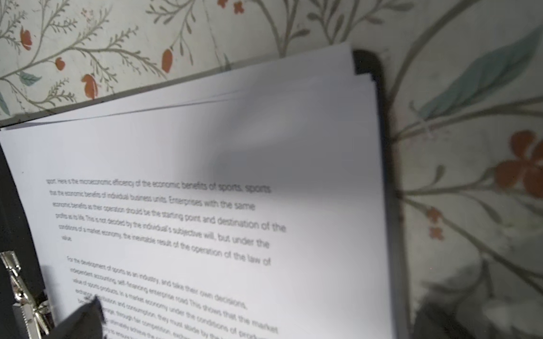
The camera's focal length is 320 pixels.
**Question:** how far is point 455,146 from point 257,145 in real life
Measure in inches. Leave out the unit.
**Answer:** 2.3

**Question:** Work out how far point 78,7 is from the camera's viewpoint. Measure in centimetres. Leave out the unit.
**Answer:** 13.7

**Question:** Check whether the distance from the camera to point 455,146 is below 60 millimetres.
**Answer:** no

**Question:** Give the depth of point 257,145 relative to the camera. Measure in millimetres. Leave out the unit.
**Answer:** 109

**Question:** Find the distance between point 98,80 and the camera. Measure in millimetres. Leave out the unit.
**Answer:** 142

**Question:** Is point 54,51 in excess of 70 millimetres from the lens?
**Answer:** yes

